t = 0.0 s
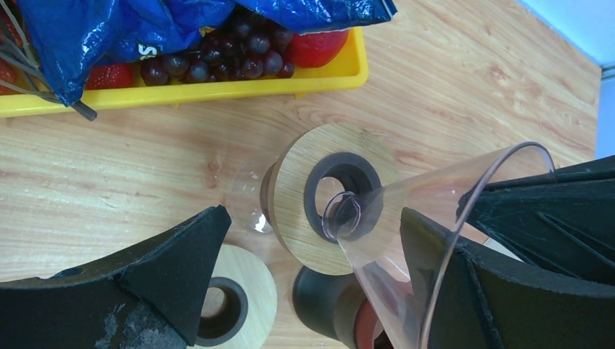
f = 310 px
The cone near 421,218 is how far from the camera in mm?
~119 mm
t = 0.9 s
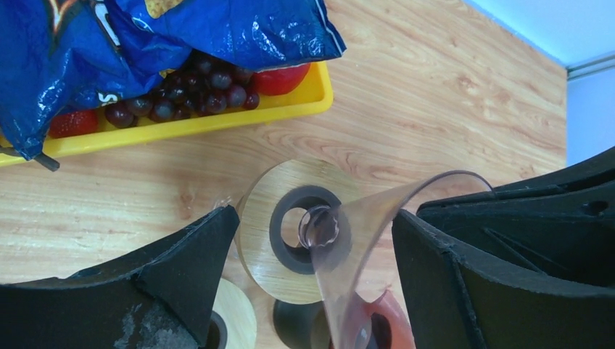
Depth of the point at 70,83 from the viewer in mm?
~187 mm
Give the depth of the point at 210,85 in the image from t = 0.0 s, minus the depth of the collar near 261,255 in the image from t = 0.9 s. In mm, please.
50 mm
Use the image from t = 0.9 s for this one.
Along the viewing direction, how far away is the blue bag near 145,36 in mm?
~222 mm
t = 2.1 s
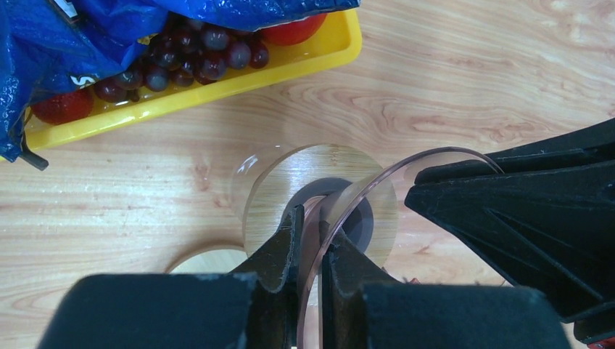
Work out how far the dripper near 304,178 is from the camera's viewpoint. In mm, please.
~177 mm
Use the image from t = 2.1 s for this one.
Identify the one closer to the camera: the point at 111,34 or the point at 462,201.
the point at 462,201
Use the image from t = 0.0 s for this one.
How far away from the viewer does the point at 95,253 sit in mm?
~262 mm
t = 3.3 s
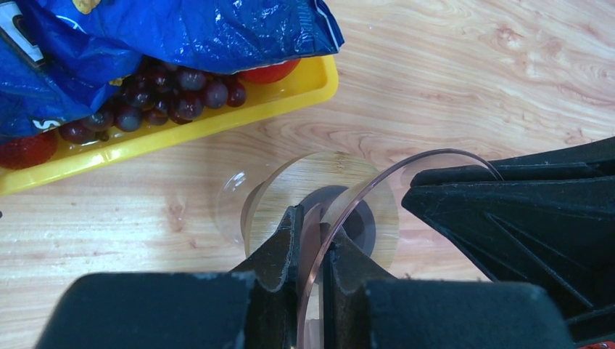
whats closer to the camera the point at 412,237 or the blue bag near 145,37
the blue bag near 145,37
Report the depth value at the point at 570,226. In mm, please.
~114 mm
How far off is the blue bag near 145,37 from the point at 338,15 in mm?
~229 mm
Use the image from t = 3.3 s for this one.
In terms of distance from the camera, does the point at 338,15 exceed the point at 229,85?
yep
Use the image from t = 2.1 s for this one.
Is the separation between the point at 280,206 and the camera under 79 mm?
nope
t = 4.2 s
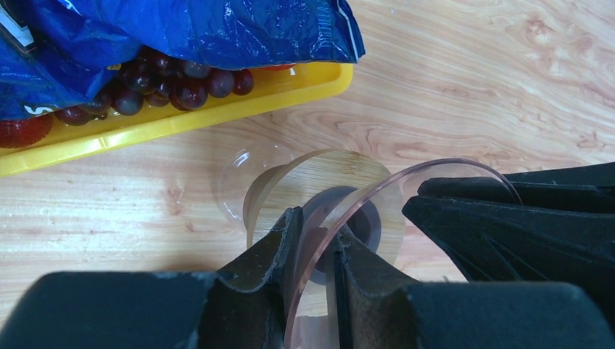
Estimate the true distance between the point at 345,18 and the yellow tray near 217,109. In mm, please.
~111 mm
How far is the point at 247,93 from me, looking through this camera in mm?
~235 mm
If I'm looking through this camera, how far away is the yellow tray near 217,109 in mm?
~217 mm
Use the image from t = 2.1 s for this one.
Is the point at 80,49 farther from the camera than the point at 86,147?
nope
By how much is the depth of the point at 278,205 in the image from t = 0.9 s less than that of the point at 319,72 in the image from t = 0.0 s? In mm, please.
137 mm
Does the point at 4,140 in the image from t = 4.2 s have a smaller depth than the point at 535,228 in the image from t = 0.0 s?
nope
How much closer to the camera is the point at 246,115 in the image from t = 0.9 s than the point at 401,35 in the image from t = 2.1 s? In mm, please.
60 mm
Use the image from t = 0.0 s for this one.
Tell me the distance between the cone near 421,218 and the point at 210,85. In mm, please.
~199 mm
